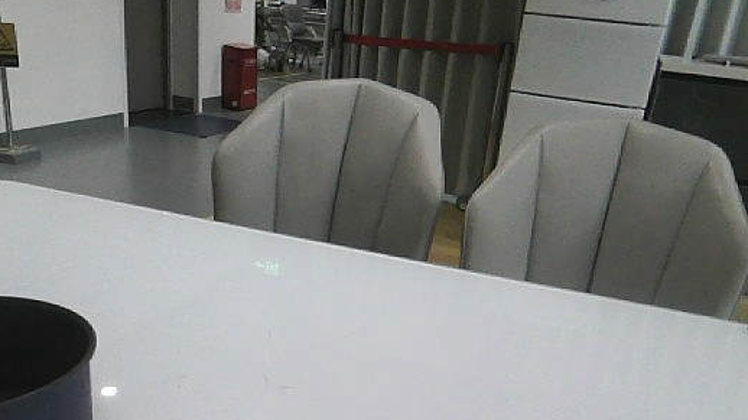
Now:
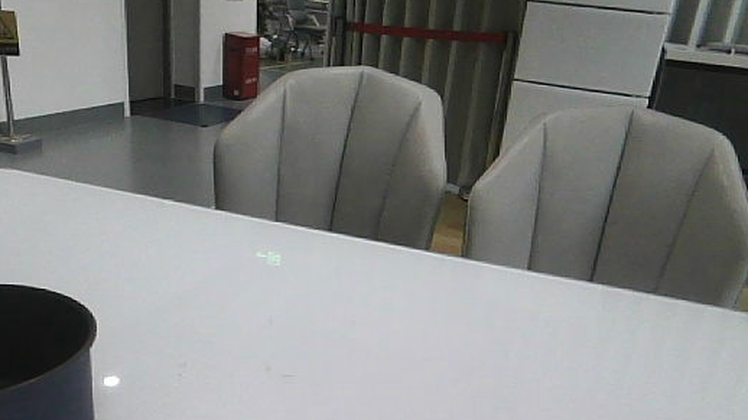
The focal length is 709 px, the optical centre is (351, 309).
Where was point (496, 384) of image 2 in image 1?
[494, 395]
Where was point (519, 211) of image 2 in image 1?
[516, 222]
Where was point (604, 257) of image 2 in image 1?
[601, 268]
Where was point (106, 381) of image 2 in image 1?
[104, 392]
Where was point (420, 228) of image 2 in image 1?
[418, 239]
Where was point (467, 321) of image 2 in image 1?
[465, 331]
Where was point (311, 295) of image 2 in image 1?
[309, 306]
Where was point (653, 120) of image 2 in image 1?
[649, 132]
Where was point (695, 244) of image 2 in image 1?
[691, 255]
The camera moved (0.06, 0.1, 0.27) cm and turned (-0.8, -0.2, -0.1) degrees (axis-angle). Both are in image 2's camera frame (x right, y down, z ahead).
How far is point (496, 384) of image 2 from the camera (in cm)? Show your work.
In image 1: (494, 395)
Lens distortion: small
With the camera's turn undone = (494, 395) rotated by (0.8, 0.2, 0.1) degrees = (496, 385)
Shift in y = 385 - 384 = 1 px, too small to triangulate
Depth ~ 64.6 cm
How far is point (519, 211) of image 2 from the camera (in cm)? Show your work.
In image 1: (516, 222)
Lens distortion: small
With the camera's turn undone = (516, 222) rotated by (0.8, 0.2, 0.1) degrees = (519, 212)
Shift in y = 212 - 211 = 1 px, too small to triangulate
Depth ~ 128.4 cm
